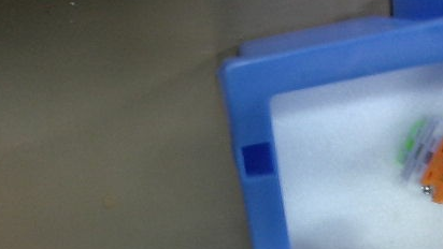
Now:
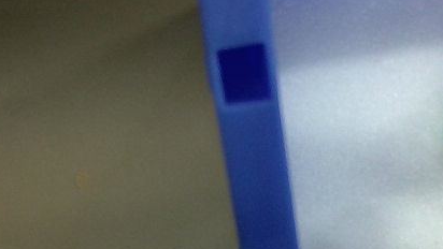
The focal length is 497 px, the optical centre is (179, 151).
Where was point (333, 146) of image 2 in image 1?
[311, 172]
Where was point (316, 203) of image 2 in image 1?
[299, 215]
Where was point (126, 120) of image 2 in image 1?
[146, 154]
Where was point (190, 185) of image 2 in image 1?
[198, 203]
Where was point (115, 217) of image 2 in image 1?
[137, 231]
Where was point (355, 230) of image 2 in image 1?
[329, 235]
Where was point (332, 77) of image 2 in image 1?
[309, 120]
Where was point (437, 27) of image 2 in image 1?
[387, 81]
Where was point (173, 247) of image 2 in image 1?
out of view
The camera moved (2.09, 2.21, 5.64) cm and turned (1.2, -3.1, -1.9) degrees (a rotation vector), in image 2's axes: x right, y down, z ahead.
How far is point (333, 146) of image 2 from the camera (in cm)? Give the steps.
Same point in image 1: (311, 172)
Lens distortion: small
Without the rotation = (311, 172) rotated by (-1.2, 3.1, 1.9) degrees = (339, 188)
Parallax in y = 188 - 146 = 42 px
Pixels from centre = 188 - 151 = 37 px
Depth = (focal length * move down - pixels from centre * move ahead) / parallax = (497 * 2.21 - 37 * 5.64) / 42 = (1098.37 - 208.68) / 42 = 889.69 / 42 = 21.2 cm
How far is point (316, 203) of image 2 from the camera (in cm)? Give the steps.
Same point in image 1: (299, 215)
Lens distortion: small
Without the rotation = (299, 215) rotated by (-1.2, 3.1, 1.9) degrees = (326, 231)
Parallax in y = 231 - 203 = 28 px
Pixels from centre = 231 - 151 = 80 px
Depth = (focal length * move down - pixels from centre * move ahead) / parallax = (497 * 2.21 - 80 * 5.64) / 28 = (1098.37 - 451.2) / 28 = 647.17 / 28 = 23.1 cm
